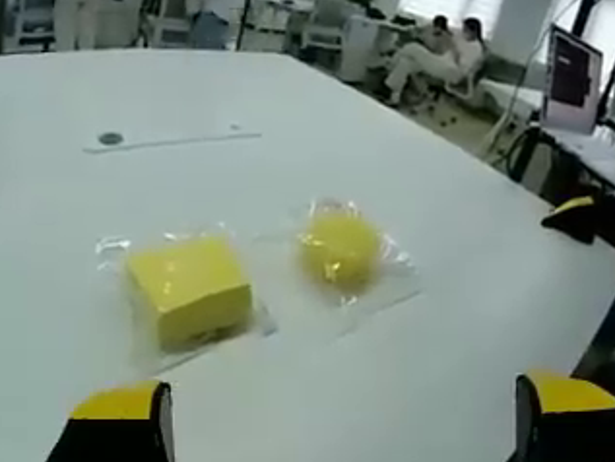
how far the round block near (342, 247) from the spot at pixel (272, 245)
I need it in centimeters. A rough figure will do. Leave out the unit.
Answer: 8
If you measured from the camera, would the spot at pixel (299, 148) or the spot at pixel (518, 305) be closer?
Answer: spot at pixel (518, 305)
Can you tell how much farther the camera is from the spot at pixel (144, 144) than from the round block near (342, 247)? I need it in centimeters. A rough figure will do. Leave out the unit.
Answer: 16
